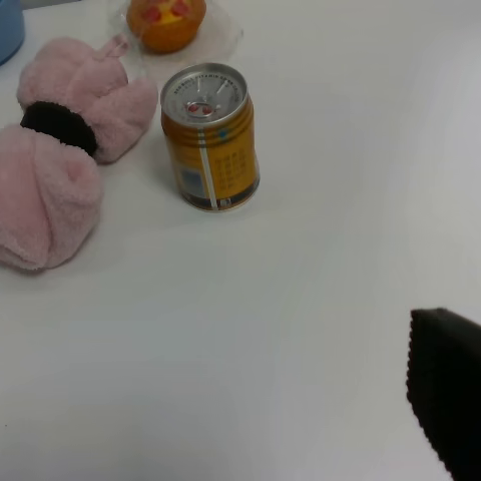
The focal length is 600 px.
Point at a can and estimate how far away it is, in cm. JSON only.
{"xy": [209, 135], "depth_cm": 37.2}
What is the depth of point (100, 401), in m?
0.357
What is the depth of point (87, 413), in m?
0.354
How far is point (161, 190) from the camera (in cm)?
45.4
